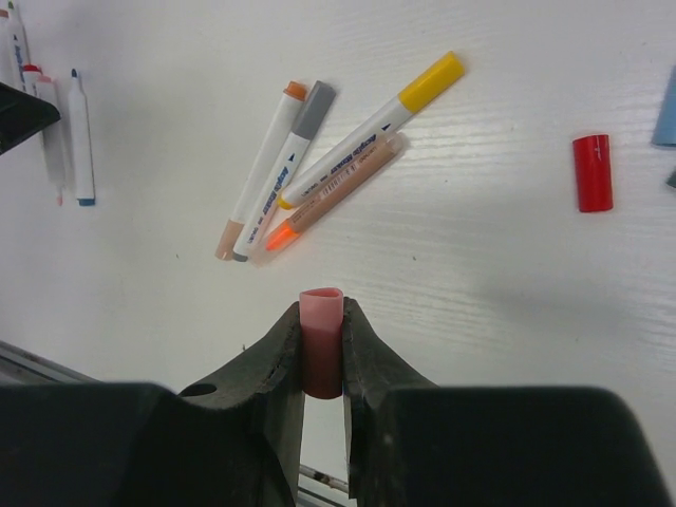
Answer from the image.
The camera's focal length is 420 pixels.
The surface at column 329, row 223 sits 24.1 cm from the camera.
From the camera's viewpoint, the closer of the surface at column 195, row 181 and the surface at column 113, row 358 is the surface at column 195, row 181.
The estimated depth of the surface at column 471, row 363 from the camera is 21.0 cm.
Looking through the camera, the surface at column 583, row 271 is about 17.9 cm away.
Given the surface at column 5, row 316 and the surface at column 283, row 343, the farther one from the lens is the surface at column 5, row 316.
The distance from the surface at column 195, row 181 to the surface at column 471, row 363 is 21.5 cm.
